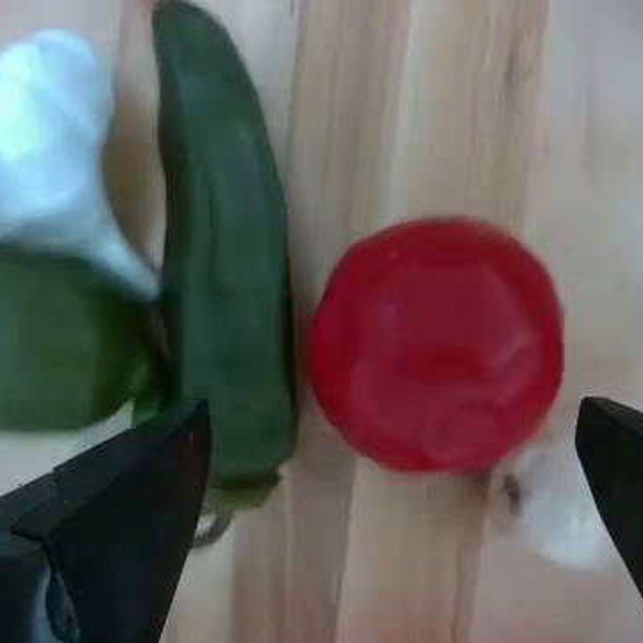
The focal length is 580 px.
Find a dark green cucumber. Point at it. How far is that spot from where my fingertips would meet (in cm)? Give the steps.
Where the fingertips would meet: pixel (395, 429), depth ≈ 11.0 cm
Dark green cucumber: pixel (225, 250), depth ≈ 15.0 cm
Ahead = object depth − fingertip depth = 15.0 − 11.0 = 4.0 cm
Right of the fingertips ≈ -4.0 cm
Down from the fingertips ≈ -3.9 cm
Total distance = √(ahead² + right² + down²) = √(4.0² + (-4.0)² + (-3.9)²) = 6.9 cm
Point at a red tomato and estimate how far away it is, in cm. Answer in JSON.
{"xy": [434, 343], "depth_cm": 12.6}
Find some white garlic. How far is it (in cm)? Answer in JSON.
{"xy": [6, 133], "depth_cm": 12.6}
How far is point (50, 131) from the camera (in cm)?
13.2
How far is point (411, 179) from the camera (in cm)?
18.0
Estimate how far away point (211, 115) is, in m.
0.15
